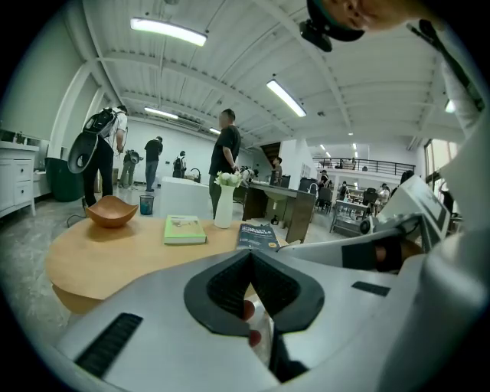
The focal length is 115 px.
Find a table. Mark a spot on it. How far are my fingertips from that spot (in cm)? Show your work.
Where the fingertips would meet: at (255, 246), depth ≈ 11.0 cm
Table: at (298, 211), depth ≈ 109.9 cm
Ahead = object depth − fingertip depth = 109.9 − 11.0 = 98.9 cm
Right of the fingertips ≈ 50.7 cm
Down from the fingertips ≈ 12.4 cm
Distance = √(ahead² + right² + down²) = √(98.9² + 50.7² + 12.4²) = 111.8 cm
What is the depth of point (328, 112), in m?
2.127
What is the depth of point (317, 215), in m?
2.883
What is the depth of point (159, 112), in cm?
269.1
